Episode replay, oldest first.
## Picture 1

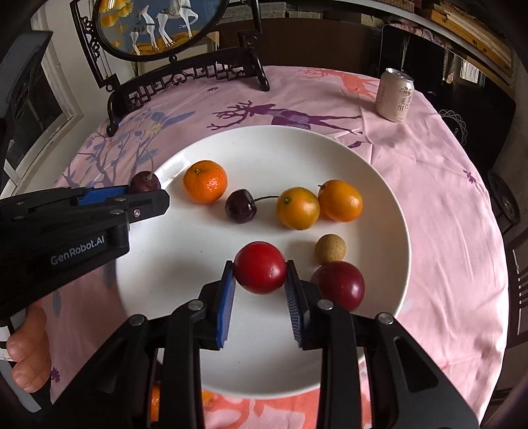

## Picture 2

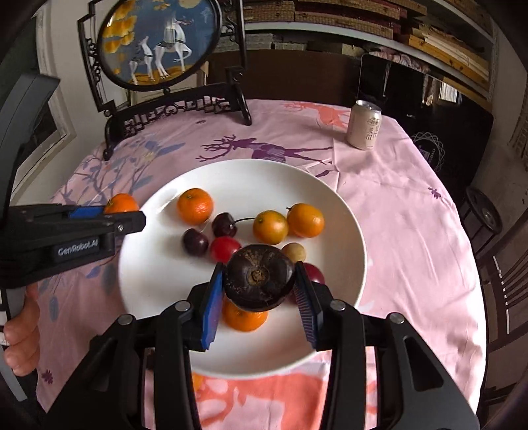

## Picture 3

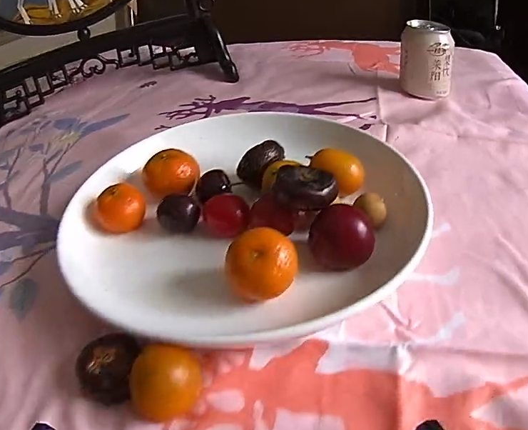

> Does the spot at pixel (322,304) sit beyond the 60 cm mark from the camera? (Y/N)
N
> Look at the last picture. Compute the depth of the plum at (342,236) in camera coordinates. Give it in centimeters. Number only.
25.4
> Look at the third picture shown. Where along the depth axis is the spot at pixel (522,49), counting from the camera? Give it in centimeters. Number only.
233.6
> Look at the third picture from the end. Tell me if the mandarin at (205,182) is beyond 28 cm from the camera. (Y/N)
N
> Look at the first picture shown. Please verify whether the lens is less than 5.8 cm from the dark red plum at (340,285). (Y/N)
N
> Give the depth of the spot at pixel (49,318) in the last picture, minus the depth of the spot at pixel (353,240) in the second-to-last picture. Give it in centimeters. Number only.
7.5
